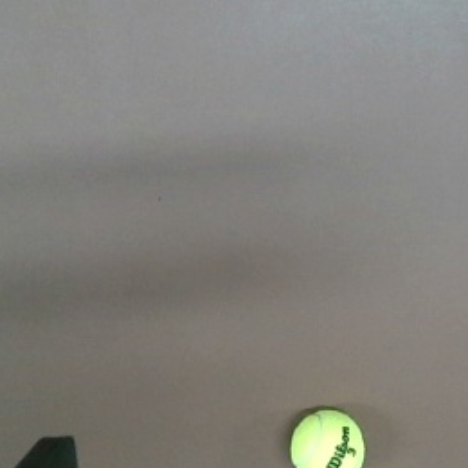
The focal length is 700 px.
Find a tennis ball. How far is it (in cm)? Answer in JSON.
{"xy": [326, 449], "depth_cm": 61.9}
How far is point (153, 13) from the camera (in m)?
0.590
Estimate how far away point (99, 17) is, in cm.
58.8
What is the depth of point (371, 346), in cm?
65.9
